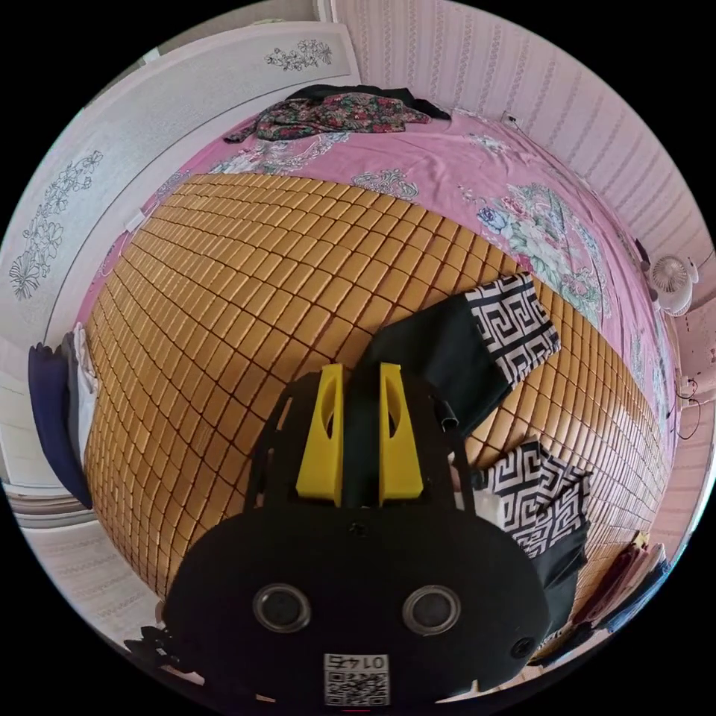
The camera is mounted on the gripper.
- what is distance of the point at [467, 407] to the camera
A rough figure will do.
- 5 in
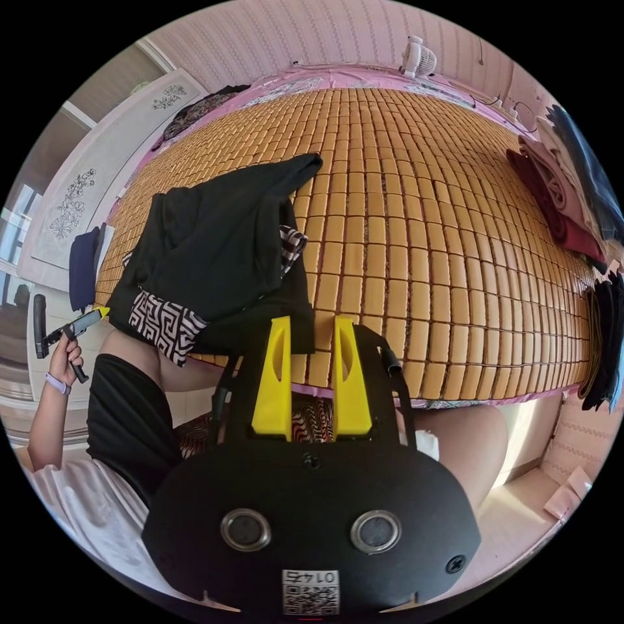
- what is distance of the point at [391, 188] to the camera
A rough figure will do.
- 7 in
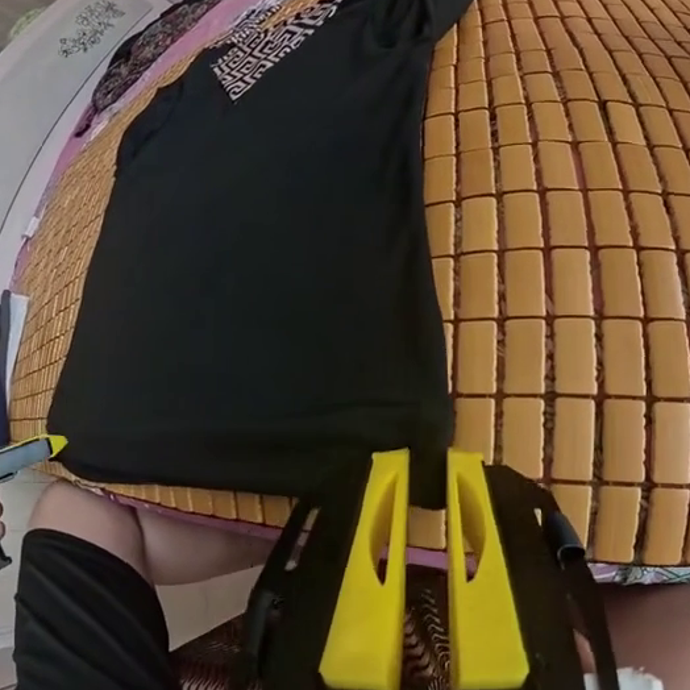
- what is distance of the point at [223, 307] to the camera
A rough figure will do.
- 9 in
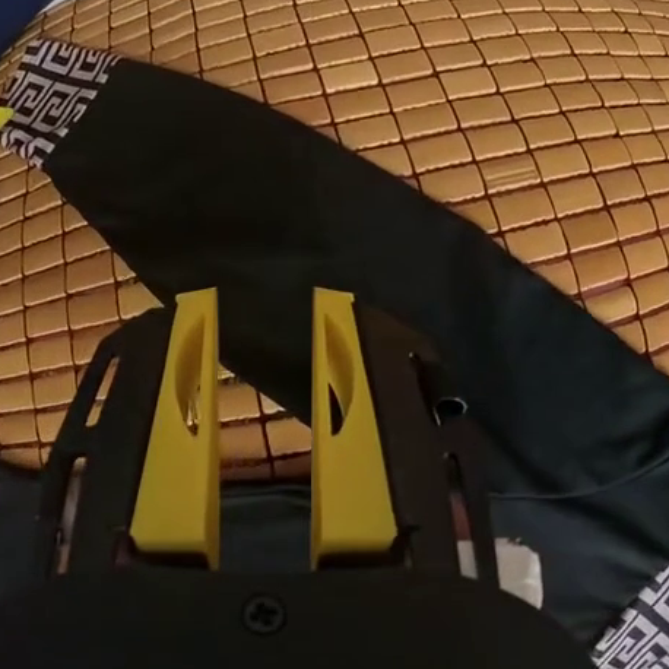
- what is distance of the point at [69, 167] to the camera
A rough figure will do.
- 10 in
